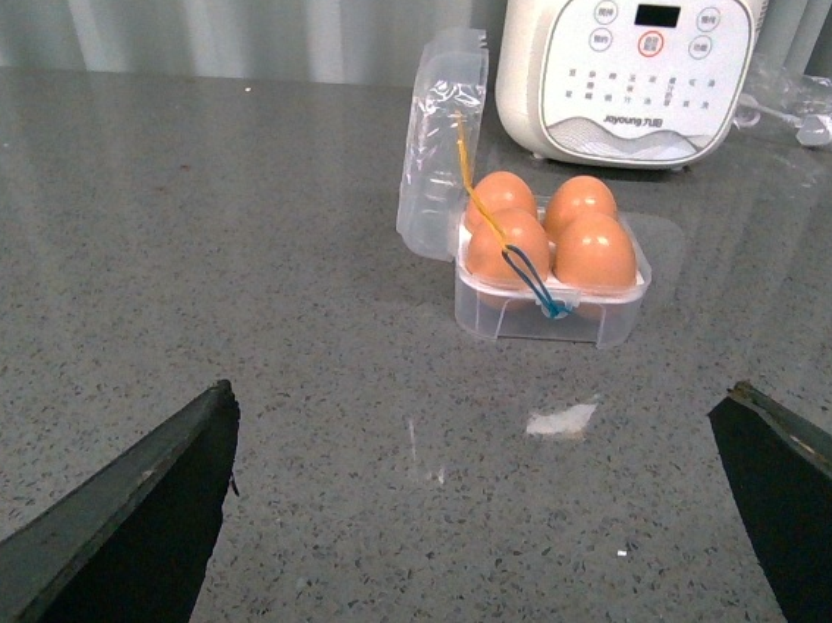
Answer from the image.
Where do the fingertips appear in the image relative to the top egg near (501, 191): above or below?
Below.
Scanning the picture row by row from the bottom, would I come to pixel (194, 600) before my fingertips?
Yes.
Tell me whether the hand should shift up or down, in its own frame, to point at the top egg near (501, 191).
Down.
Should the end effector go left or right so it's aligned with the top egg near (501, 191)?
Right.
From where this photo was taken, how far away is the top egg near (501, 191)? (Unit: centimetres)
About 32.2cm.
